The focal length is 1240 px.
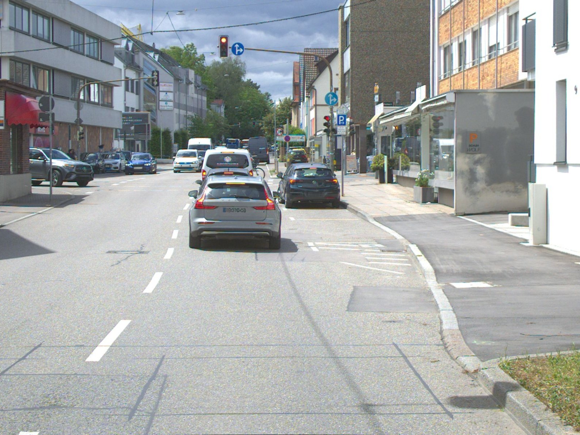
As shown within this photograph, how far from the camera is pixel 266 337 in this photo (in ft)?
40.4

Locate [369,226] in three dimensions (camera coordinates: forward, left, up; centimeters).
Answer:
(3278, -211, -25)

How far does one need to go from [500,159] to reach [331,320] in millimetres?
21150

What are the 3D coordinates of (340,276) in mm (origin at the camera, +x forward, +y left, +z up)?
(19370, -793, -916)

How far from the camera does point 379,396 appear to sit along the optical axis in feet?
29.7

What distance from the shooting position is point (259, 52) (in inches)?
2153

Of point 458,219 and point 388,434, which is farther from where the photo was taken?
point 458,219

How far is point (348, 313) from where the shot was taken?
1455 cm

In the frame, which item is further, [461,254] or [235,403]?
[461,254]

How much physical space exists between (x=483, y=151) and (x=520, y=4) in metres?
7.93

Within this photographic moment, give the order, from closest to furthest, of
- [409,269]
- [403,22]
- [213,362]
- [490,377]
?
[490,377] → [213,362] → [409,269] → [403,22]

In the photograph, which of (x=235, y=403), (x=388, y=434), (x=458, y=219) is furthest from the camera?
(x=458, y=219)

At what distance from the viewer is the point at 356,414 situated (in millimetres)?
8327

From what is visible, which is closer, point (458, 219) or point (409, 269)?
point (409, 269)

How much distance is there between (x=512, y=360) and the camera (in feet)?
34.0

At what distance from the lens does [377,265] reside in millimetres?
21866

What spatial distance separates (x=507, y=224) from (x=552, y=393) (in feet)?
75.4

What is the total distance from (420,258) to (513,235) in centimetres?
497

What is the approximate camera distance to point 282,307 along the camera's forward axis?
15.0 meters

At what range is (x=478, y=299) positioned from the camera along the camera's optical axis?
16027mm

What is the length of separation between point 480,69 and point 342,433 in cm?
4094

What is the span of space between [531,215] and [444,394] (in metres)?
21.8

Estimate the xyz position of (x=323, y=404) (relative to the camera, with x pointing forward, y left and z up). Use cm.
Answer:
(863, -24, -129)
